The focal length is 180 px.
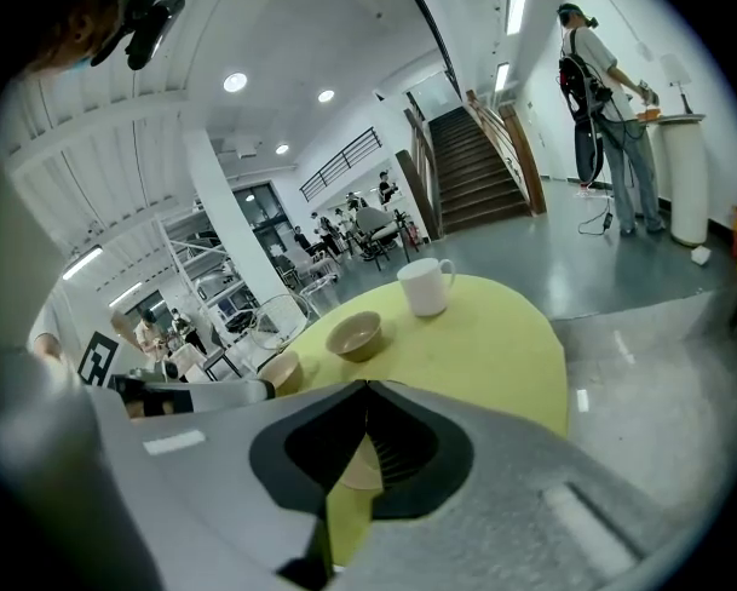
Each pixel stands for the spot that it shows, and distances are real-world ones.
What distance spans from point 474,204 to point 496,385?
2.76m

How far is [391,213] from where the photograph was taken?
6.223 feet

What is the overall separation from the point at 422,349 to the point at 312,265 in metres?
2.77

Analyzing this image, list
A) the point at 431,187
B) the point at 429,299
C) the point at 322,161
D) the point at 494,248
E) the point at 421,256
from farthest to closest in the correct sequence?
the point at 322,161, the point at 431,187, the point at 421,256, the point at 494,248, the point at 429,299

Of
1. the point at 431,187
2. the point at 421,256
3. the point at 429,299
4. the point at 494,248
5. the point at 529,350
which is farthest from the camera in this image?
the point at 431,187

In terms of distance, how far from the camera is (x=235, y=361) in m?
2.49

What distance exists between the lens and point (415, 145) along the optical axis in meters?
2.49

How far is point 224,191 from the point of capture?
1.29 m

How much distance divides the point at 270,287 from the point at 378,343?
5.342 feet

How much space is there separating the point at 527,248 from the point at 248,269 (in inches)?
95.36

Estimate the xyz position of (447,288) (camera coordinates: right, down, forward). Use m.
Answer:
(0.151, -0.013, 0.335)

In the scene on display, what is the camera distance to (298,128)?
4922 millimetres

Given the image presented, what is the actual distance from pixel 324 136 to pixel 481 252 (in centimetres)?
738.1

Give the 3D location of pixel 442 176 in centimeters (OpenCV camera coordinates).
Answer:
(133.3, -214.3, 280.9)

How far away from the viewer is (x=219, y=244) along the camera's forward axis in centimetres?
147.1

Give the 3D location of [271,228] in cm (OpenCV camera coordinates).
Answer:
(-369.0, -255.3, 625.2)

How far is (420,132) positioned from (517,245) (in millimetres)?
3506

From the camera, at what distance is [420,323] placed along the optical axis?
336 mm

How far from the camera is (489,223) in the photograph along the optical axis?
6.439 feet

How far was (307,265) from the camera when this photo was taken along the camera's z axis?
2.77 m

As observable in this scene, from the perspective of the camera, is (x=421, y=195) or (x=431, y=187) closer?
(x=421, y=195)

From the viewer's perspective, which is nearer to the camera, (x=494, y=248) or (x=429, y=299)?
(x=429, y=299)

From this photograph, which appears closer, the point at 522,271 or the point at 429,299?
the point at 429,299
